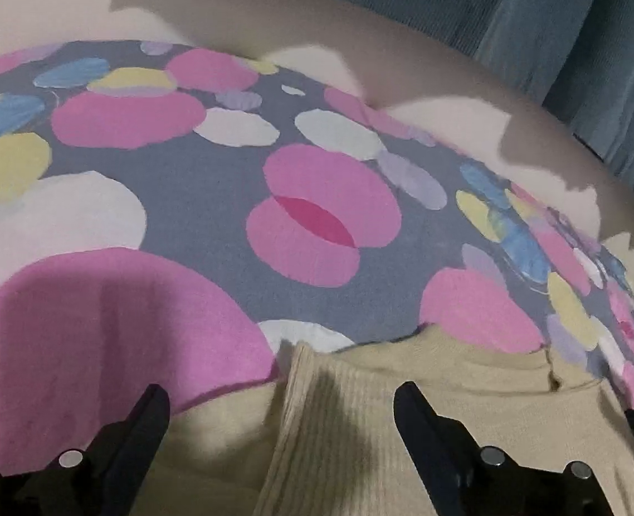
depth of pixel (151, 241)
Give it in meters. No need to be exact.
0.17 m
Please compute the straight-line distance between pixel (218, 155) and pixel (445, 264). Give it in meters. No need to be exact.
0.20 m
Pixel (445, 264) is how far from the camera in meters? No need to be exact.
0.26 m
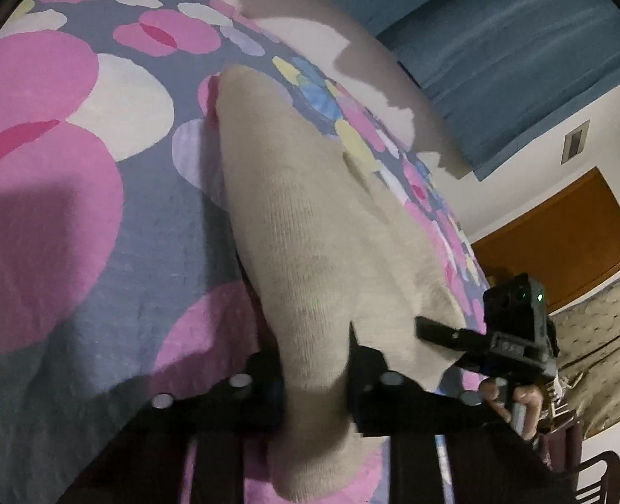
depth of pixel (136, 329)
Give it in meters. No need to be exact.
0.08 m
Please compute the straight-line distance between pixel (463, 466) and pixel (136, 329). Give it in meters. No need to be exact.
0.11 m
Pixel (210, 286) is how far from the camera in meters? No need to be exact.
0.11 m
